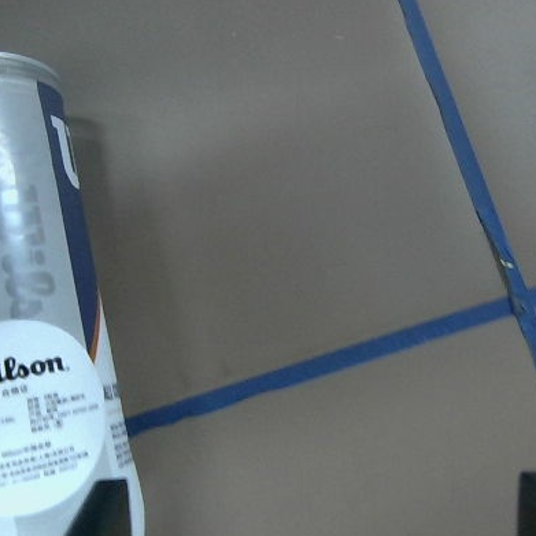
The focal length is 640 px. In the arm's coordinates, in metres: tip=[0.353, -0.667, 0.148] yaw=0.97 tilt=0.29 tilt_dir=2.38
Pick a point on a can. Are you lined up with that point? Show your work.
Can: at (40, 492)
Going straight down, the gripper lands at: (288, 439)
Error right in the image ≈ -0.092 m
Error up in the image ≈ -0.009 m
Image right, in the arm's axes = (cos(yaw), sin(yaw)) = (cos(0.97), sin(0.97)) = (0.565, 0.825)
Image up, in the arm's axes = (-sin(yaw), cos(yaw)) = (-0.825, 0.565)
Move = error right × image right + error up × image up = -0.092 × (0.565, 0.825) + (-0.009) × (-0.825, 0.565) = (-0.045, -0.081) m
Target = tip + move = (0.353, -0.667) + (-0.045, -0.081) = (0.308, -0.748) m
Length of the move = √((-0.045)² + (-0.081)²) = 0.093 m
Lined up (within 0.02 m)? 0.093 ≥ 0.02, so no
